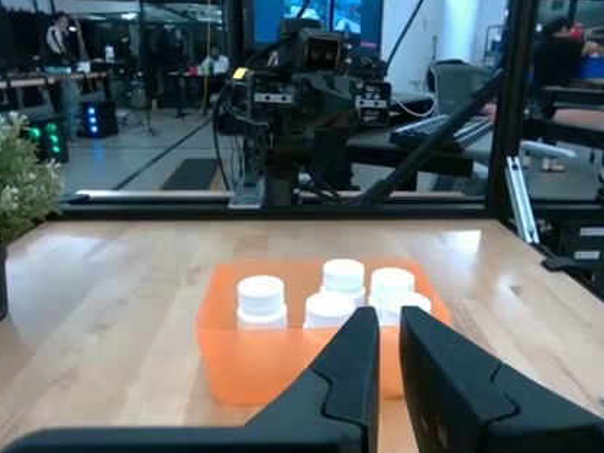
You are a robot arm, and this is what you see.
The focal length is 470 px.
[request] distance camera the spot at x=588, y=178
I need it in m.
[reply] Around 0.873 m.
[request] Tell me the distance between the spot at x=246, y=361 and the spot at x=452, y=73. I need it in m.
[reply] Around 2.217 m.
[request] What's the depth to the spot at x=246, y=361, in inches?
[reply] Around 12.8 in.
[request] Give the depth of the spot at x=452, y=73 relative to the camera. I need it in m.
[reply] Around 2.229 m.
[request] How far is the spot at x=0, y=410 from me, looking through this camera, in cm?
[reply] Around 33.9 cm.
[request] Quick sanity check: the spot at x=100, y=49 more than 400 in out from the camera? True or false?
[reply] False.
